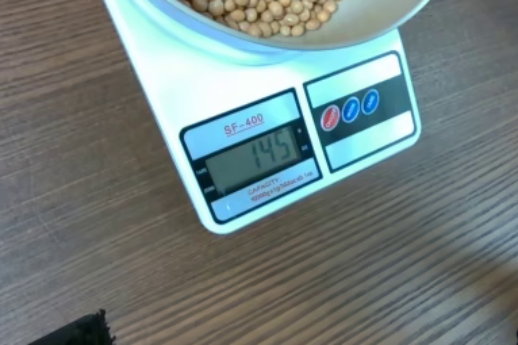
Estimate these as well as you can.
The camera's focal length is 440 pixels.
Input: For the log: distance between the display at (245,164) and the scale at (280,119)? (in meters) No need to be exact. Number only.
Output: 0.03
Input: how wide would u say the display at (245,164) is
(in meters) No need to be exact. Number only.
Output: 0.02
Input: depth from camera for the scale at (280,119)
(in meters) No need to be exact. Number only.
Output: 0.24
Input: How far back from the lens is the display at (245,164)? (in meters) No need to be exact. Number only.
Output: 0.24
